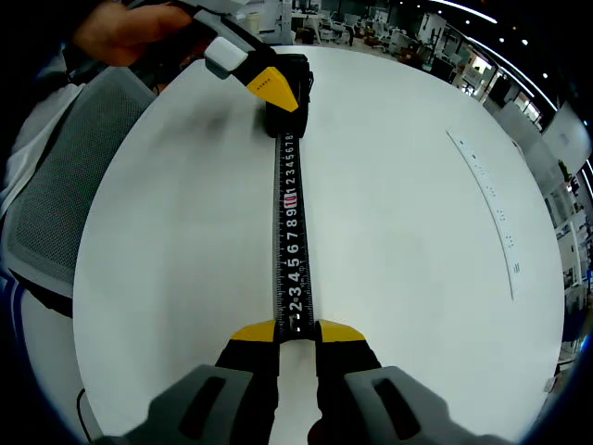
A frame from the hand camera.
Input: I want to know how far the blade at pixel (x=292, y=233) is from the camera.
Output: 14.3 centimetres
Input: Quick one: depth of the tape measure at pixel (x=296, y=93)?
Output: 15.1 centimetres
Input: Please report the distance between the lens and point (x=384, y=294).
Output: 13.7 centimetres
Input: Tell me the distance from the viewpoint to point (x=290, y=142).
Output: 18.3 centimetres
